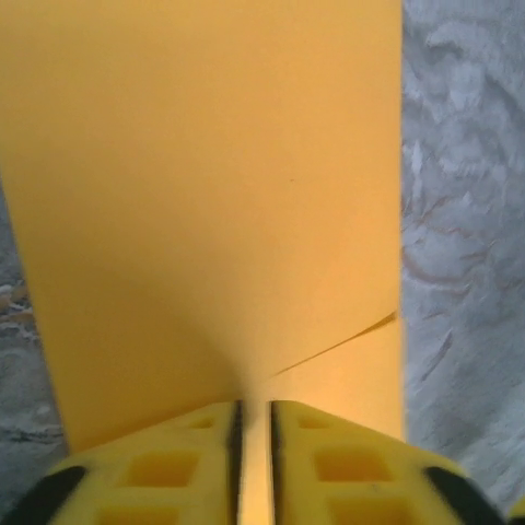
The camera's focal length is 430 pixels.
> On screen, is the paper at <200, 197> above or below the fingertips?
above
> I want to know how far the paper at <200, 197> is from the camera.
about 8.2 cm
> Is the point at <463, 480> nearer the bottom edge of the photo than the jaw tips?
yes
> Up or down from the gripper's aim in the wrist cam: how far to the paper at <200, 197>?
up 4.8 cm
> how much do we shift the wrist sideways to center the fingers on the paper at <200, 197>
left 1.0 cm
